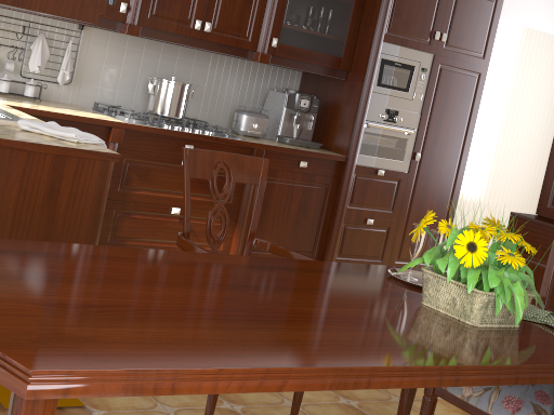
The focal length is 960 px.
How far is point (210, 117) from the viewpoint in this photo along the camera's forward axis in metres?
5.82

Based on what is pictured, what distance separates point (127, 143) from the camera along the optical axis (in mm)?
4877

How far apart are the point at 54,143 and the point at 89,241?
1.26 feet

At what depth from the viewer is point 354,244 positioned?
5.98 meters

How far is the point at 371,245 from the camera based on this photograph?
6.07 meters

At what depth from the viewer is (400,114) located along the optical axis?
5962 millimetres

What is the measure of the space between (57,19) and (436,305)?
341 cm

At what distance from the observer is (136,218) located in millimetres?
5020

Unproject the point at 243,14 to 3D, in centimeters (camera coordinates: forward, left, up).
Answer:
(524, 18, 107)

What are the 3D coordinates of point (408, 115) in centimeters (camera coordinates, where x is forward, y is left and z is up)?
(600, -82, 58)

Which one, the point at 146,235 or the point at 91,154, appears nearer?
the point at 91,154

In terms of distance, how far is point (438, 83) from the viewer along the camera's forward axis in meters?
6.08

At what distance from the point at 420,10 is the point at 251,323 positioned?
14.4ft

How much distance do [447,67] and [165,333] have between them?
4.79 meters

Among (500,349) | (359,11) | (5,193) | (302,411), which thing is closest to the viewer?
(500,349)

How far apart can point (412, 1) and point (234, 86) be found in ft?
3.95

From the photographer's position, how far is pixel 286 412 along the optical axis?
3.60 metres

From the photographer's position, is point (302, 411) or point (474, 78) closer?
point (302, 411)

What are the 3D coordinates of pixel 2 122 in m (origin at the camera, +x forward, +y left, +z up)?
(3.64, 1.06, 0.33)

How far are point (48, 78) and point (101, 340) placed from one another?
389 centimetres

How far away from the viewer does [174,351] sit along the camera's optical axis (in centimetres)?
153

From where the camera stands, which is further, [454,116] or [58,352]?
[454,116]

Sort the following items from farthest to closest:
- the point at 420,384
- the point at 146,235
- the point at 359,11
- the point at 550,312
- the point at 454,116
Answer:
the point at 454,116, the point at 359,11, the point at 146,235, the point at 550,312, the point at 420,384
